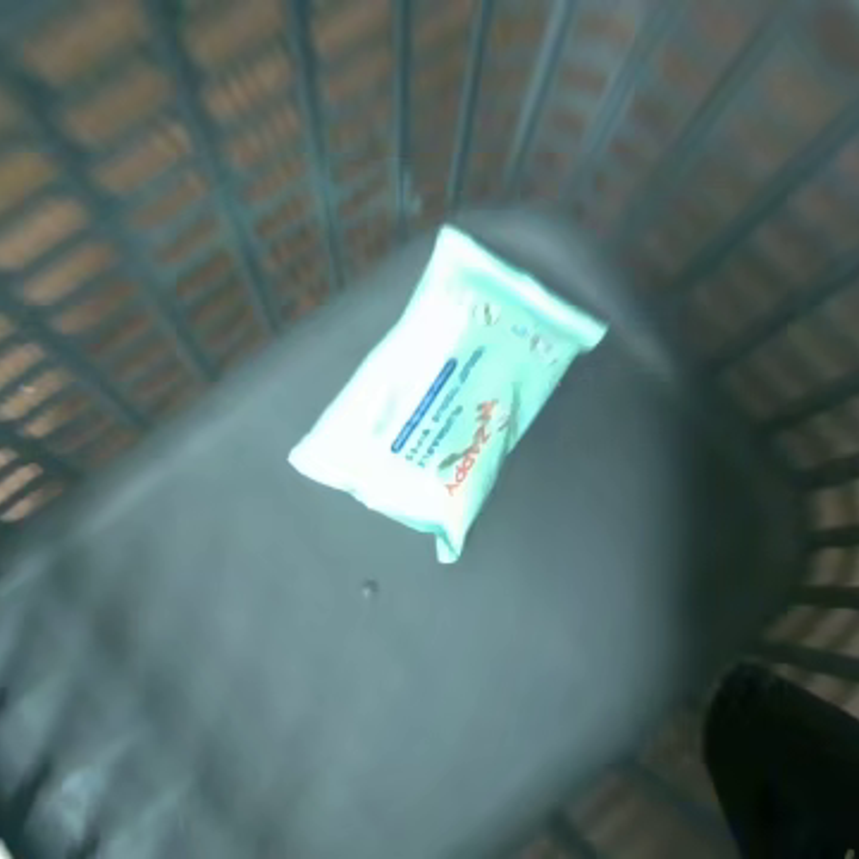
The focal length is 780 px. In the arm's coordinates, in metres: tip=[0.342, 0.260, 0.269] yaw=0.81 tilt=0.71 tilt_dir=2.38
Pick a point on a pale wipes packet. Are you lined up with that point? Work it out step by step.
Pale wipes packet: at (454, 390)
Where the gripper would land if lowered straight down: (333, 650)
Error right in the picture: about 0.052 m
Error up in the picture: about 0.112 m
Picture right, in the arm's axes = (cos(yaw), sin(yaw)) = (cos(0.81), sin(0.81)) = (0.689, 0.724)
Picture up, in the arm's axes = (-sin(yaw), cos(yaw)) = (-0.724, 0.689)
Move = error right * picture right + error up * picture up = 0.052 * (0.689, 0.724) + 0.112 * (-0.724, 0.689) = (-0.045, 0.115) m
New position = tip + move = (0.342, 0.260) + (-0.045, 0.115) = (0.297, 0.375) m
Length of the move = sqrt((-0.045)^2 + 0.115^2) = 0.123 m
Lined up (within 0.02 m)? 0.123 >= 0.02, so no
